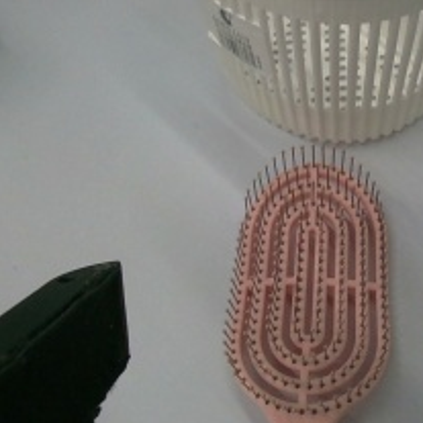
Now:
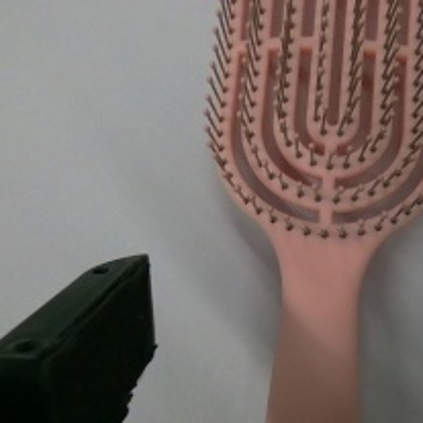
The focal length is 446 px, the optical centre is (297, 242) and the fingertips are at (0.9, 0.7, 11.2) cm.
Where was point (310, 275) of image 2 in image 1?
out of view
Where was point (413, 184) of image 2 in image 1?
[364, 372]
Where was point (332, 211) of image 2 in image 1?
[306, 395]
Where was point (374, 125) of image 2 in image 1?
[335, 333]
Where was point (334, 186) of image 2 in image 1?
[308, 377]
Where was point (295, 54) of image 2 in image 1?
[282, 288]
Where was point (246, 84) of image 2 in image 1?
[250, 308]
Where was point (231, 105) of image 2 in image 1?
[241, 321]
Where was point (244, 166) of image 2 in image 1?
[248, 364]
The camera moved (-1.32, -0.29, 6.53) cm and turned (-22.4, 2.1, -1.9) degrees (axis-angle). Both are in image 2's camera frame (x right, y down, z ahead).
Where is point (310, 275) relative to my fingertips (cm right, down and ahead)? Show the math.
Same point in image 1: out of view, so can't triangulate
Estimated depth ≈ 11.5 cm
Right of the camera = (x − centre x) × depth / focal length = (310 − 297) × 11.5 / 446 = 0.3 cm
Down from the camera = (y − centre y) × depth / focal length = (275 − 242) × 11.5 / 446 = 0.9 cm
Offset = (right, down, depth) − fingertips = (0.3, 0.9, 11.5) − (0.9, 0.7, 11.2) = (-0.6, 0.2, 0.3) cm
Between the fingers? yes
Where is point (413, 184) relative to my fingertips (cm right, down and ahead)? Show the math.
Same point in image 1: (364, 372)
Lens distortion: small
Corrected for the turn = (364, 372) rotated by (22.4, -2.1, 1.9) degrees = (344, 196)
Shift in x = 344 − 413 = -69 px
Pixels from centre = 344 − 297 = 47 px
Depth = (focal length × move right − pixels from centre × move ahead) / shift = (446 × (-1.32) − 47 × 6.53) / (-69) = (-588.72 − 306.91) / (-69) = -895.63 / (-69) = 13.0 cm
Right of the camera = (x − centre x) × depth / focal length = (413 − 297) × 13.0 / 446 = 3.4 cm
Down from the camera = (y − centre y) × depth / focal length = (184 − 242) × 13.0 / 446 = -1.7 cm
Offset = (right, down, depth) − fingertips = (3.4, -1.7, 13.0) − (0.9, 0.7, 11.2) = (2.5, -2.4, 1.8) cm
Between the fingers? no
